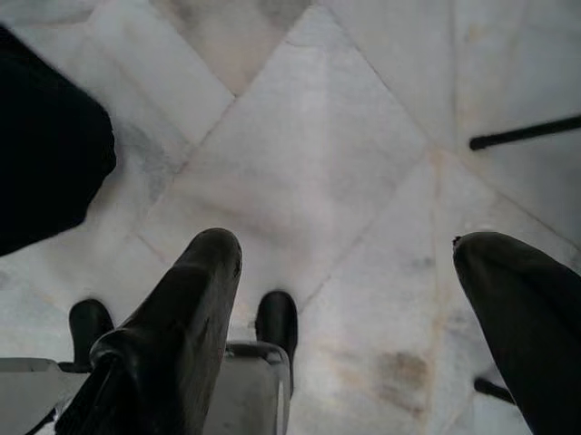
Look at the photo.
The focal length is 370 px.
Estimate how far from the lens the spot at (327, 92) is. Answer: 61.6 centimeters
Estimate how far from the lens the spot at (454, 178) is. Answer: 60.9 centimeters
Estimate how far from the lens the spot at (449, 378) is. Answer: 60.6 centimeters
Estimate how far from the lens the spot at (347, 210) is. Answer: 61.1 centimeters
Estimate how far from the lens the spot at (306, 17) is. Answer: 61.8 centimeters
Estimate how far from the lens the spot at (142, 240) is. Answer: 62.1 centimeters
